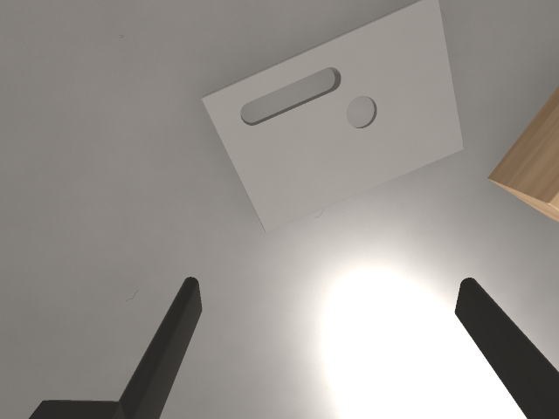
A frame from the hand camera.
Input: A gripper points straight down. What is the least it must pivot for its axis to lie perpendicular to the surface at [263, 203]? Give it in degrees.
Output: 0
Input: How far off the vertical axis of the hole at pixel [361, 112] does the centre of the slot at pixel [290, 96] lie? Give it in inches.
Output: 1.2
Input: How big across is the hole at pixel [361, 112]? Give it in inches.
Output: 0.5
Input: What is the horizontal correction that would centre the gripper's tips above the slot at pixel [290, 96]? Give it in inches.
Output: 2.3
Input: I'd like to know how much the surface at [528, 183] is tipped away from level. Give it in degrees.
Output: 90
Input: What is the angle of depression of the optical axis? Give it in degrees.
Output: 67
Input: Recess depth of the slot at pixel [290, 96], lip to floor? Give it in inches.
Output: 0.4
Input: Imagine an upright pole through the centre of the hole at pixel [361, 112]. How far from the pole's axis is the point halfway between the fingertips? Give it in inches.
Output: 2.3
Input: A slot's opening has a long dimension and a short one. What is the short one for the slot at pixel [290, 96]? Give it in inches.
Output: 0.4
